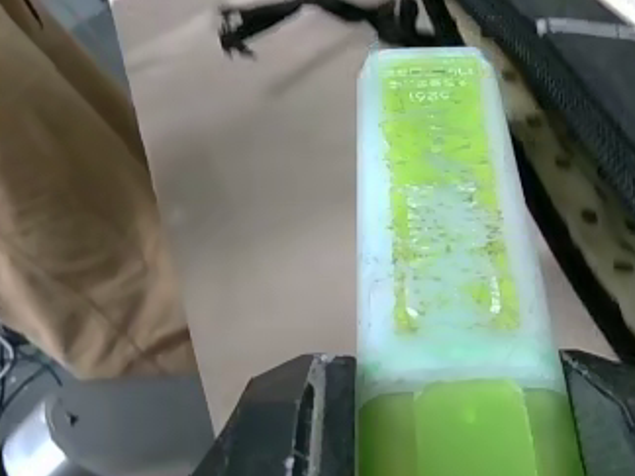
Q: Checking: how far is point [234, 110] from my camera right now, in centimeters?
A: Around 34.3 cm.
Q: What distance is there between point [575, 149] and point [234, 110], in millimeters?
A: Around 214 mm.
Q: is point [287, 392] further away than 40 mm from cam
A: Yep.
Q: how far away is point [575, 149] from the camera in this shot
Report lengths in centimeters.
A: Around 15.0 cm.
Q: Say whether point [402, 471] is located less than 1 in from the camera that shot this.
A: Nope.
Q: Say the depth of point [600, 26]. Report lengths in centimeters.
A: Around 16.7 cm.
